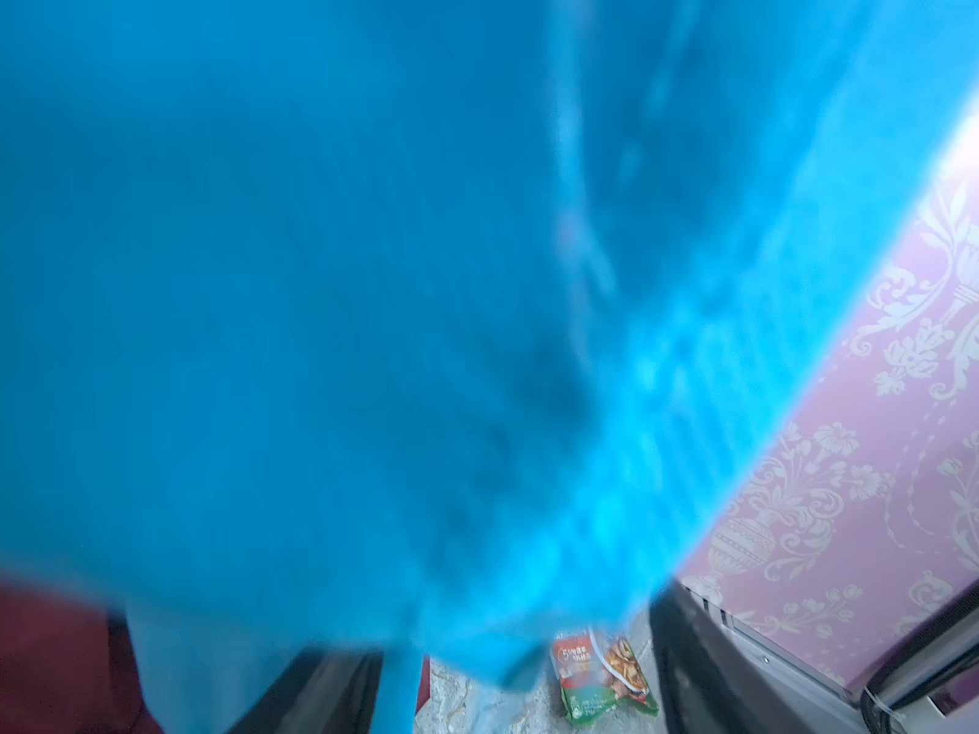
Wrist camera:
- distance from fingertips to the maroon cloth located at [36, 671] (millimetres): 229
